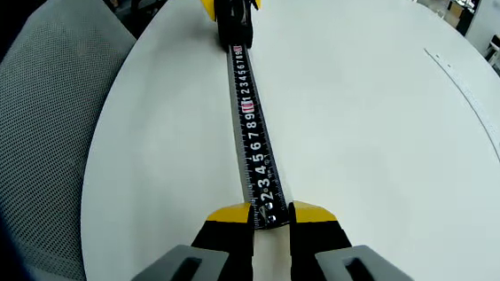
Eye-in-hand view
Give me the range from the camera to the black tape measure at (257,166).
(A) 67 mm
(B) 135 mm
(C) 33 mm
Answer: B
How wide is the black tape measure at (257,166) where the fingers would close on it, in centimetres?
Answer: 2.6 cm
